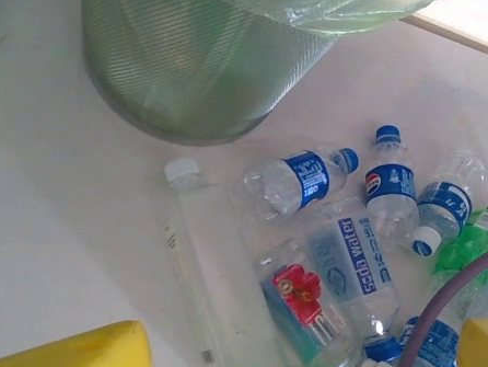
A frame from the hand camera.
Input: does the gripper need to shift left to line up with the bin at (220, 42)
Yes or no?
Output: Yes
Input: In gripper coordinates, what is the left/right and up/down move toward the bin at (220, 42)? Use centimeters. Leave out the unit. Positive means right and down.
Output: (-5.7, -2.9)
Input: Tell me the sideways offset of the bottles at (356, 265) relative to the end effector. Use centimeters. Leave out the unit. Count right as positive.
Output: 5.4
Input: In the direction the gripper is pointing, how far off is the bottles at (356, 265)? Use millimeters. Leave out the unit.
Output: 269
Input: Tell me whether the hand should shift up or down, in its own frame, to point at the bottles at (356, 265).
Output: down
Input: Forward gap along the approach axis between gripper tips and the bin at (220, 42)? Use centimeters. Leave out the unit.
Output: 24.8
